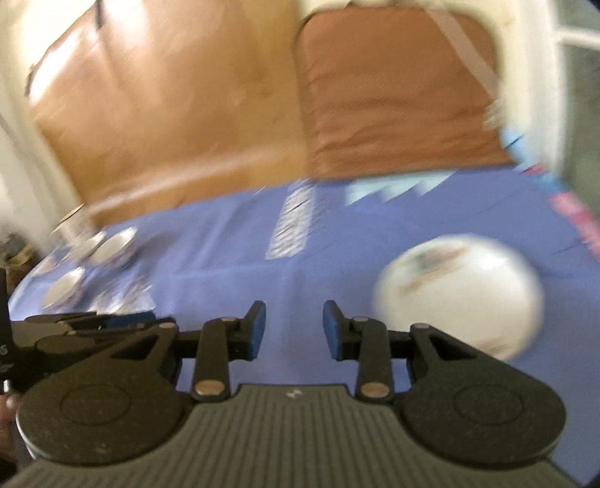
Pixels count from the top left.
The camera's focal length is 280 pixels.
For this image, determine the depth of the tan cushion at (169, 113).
0.497 m

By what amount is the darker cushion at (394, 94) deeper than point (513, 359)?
0.286 m

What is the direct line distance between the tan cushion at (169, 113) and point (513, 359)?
0.634 m

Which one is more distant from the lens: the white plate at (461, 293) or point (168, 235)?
point (168, 235)

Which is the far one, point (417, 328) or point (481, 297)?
point (481, 297)

